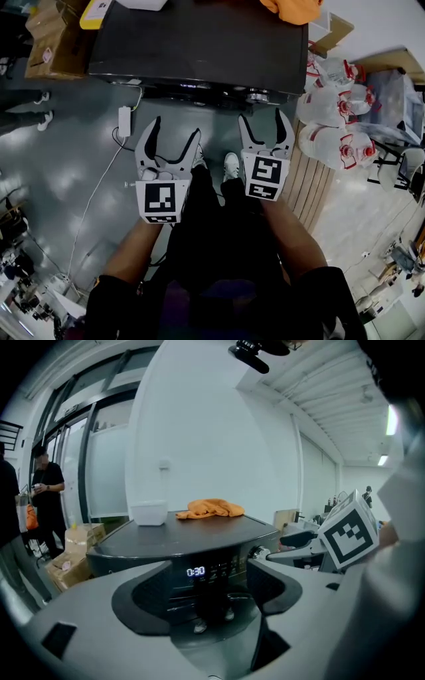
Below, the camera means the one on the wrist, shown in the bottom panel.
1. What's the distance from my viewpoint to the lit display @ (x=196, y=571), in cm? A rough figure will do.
20 cm
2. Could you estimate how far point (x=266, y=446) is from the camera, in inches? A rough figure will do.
41 in
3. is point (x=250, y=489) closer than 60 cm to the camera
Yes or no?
no
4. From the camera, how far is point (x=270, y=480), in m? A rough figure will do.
1.14 m
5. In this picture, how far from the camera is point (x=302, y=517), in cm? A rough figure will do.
130 cm
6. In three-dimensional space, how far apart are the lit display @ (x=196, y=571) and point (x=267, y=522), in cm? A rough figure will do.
131 cm
